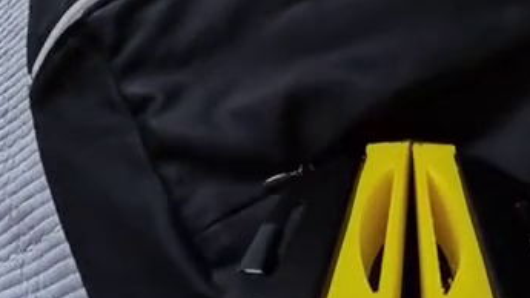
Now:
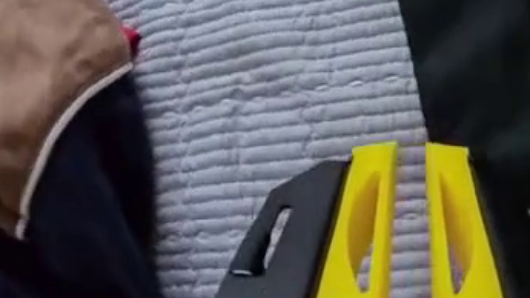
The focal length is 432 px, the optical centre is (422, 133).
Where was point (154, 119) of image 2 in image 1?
out of view
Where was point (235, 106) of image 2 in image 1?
out of view
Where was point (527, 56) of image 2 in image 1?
out of view
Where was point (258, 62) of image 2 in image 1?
out of view
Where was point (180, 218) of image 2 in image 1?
out of view
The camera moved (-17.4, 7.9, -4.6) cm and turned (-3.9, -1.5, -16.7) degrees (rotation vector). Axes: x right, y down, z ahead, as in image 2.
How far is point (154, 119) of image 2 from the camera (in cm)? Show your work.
Same point in image 1: out of view, so can't triangulate
Depth ≈ 22.6 cm
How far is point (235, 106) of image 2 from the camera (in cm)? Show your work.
Same point in image 1: out of view, so can't triangulate
Depth ≈ 22.8 cm
